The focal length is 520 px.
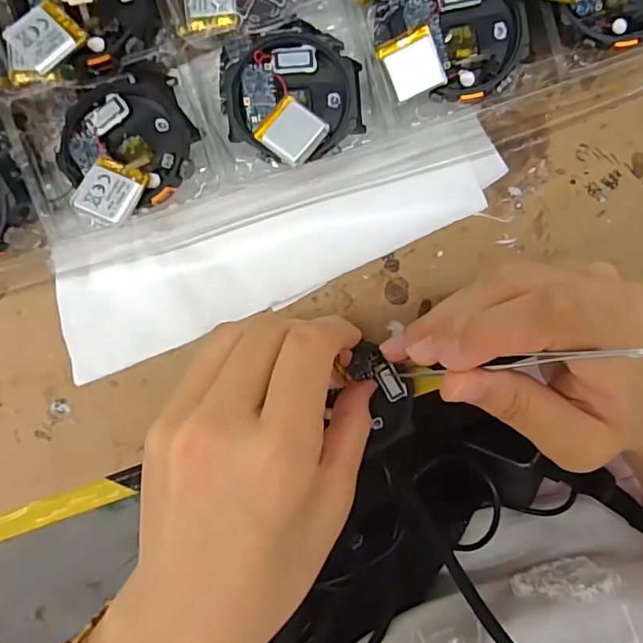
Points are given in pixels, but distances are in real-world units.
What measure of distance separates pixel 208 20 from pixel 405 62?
0.280 feet

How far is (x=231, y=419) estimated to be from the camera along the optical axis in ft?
0.552

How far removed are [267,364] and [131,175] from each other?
0.310ft

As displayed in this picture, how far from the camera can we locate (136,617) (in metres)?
0.190

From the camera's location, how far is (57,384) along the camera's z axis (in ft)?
0.864

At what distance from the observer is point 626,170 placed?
223 millimetres

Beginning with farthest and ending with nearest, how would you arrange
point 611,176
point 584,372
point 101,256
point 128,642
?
1. point 101,256
2. point 611,176
3. point 128,642
4. point 584,372

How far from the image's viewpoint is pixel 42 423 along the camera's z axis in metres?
0.264

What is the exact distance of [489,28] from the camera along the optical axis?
0.199m

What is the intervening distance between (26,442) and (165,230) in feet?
0.388

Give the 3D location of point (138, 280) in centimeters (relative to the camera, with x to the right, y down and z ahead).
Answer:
(-8.0, -2.0, 24.9)

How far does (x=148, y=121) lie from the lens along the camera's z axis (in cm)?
22.1

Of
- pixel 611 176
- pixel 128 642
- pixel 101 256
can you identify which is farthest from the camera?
pixel 101 256

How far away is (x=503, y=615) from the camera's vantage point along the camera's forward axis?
27.7cm

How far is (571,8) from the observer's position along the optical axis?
193 mm

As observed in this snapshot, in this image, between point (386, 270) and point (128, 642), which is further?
point (386, 270)

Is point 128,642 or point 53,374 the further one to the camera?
point 53,374

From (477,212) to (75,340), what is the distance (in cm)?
19.4

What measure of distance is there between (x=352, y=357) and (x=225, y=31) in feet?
0.481

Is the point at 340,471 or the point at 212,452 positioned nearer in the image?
the point at 212,452

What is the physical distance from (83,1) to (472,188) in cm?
17.4

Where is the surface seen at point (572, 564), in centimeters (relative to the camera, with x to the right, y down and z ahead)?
(14.4, 13.7, 28.9)

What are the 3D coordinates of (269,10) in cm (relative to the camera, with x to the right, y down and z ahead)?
(-2.0, -13.0, 21.6)
